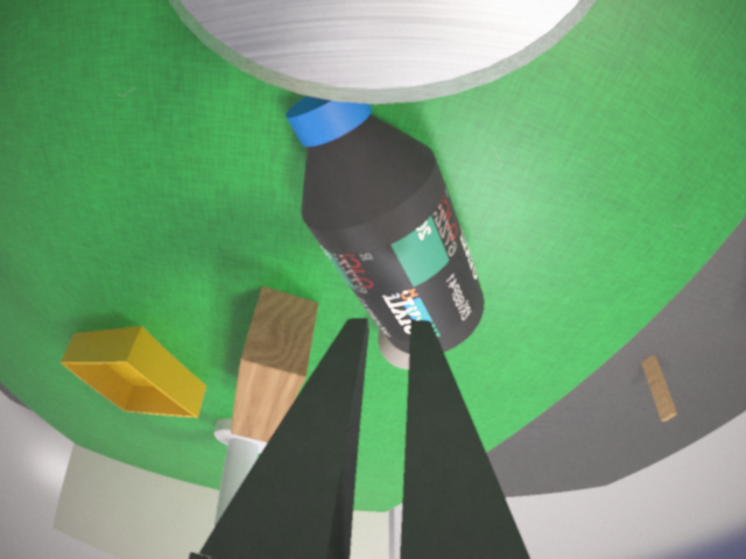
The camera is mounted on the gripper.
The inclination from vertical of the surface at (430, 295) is 68°.
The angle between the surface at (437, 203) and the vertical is 28°.
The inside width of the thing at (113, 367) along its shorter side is 10.9 cm.
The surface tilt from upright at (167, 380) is 0°.
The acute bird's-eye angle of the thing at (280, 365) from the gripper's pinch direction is 64°.
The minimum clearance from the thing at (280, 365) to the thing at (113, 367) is 5.9 cm.
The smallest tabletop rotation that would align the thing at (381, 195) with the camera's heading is 27°.
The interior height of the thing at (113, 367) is 3.7 cm.
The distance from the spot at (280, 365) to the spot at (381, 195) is 13.7 cm.
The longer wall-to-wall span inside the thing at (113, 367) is 13.0 cm.
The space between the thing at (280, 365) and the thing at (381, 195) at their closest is 5.2 cm.
